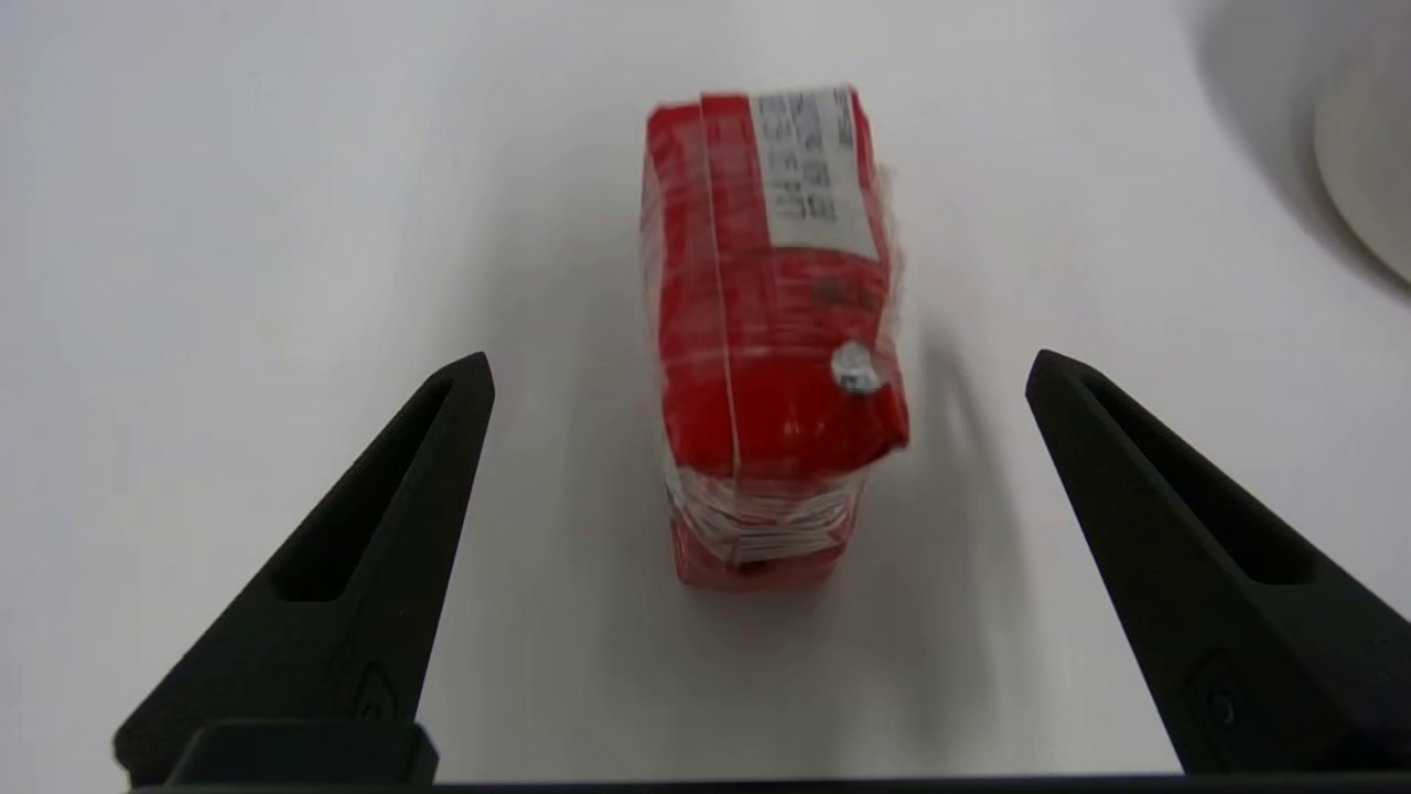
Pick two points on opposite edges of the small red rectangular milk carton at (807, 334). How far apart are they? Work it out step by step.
Actual size ~ 2.5 cm
Edge pixels: (655, 349), (892, 326)
Size in the image = sqrt((892 - 655)**2 + (349 - 326)**2) = 238 px
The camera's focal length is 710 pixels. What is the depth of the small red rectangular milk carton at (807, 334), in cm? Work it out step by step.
Depth = focal length * actual size / size in the image = 710 * 2.5 / 238 = 7.5 cm
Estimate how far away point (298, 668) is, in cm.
6.6
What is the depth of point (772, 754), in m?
0.136
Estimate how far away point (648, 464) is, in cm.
15.9
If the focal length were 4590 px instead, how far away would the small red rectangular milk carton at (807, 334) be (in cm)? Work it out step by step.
Depth = focal length * actual size / size in the image = 4590 * 2.5 / 238 = 48.2 cm
